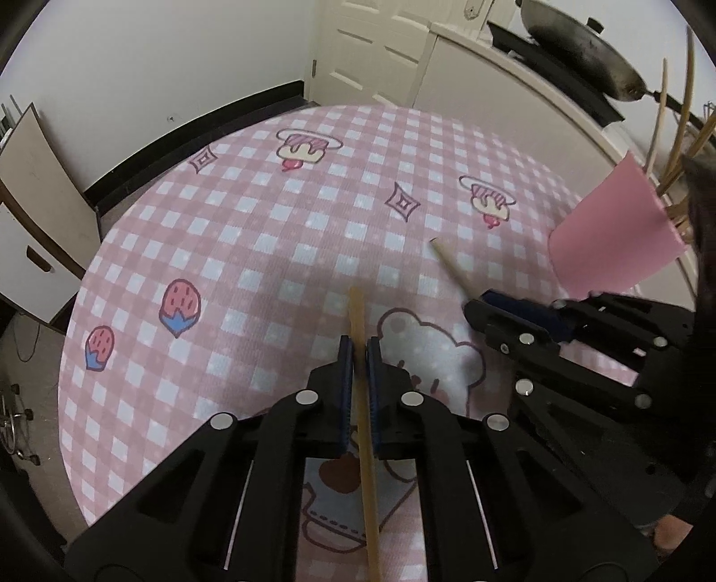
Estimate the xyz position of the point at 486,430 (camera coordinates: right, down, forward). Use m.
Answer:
(0.035, 0.042, 0.062)

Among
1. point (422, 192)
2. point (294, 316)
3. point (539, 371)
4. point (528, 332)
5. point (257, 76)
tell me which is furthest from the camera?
point (257, 76)

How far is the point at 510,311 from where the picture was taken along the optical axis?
0.133 m

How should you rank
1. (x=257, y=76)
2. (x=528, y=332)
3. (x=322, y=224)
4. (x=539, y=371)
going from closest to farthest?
(x=539, y=371) < (x=528, y=332) < (x=322, y=224) < (x=257, y=76)

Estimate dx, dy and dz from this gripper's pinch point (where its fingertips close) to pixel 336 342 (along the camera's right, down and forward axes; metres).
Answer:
(-0.011, -0.002, 0.004)

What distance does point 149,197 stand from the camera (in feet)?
0.500

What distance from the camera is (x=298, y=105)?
1375mm

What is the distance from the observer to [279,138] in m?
0.195

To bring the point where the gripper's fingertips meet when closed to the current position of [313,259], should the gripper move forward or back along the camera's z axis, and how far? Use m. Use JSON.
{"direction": "forward", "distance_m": 0.022}

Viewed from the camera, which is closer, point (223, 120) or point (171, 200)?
point (171, 200)

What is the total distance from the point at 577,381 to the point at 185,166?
263 mm

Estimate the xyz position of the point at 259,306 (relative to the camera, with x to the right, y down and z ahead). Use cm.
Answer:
(-5.2, 1.6, 13.6)

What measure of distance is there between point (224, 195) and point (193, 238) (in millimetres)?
37

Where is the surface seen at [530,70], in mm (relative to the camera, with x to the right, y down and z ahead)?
(275, -332, 290)

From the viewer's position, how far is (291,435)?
6.2cm

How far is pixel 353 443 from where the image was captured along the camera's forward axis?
4.45 inches

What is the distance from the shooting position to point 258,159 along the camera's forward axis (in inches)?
7.15

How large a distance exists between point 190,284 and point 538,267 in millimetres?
235

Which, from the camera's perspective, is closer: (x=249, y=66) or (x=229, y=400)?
(x=229, y=400)

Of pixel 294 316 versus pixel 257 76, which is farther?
pixel 257 76

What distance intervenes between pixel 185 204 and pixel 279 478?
173 millimetres

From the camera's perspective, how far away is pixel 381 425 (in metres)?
0.070

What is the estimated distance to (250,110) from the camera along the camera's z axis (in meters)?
1.260

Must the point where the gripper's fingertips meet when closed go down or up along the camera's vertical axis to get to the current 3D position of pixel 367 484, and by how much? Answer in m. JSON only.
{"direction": "down", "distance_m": 0.058}

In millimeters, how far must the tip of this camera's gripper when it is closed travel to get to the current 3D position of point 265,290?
57

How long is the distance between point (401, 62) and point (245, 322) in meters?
1.181

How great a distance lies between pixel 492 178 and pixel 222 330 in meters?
0.236
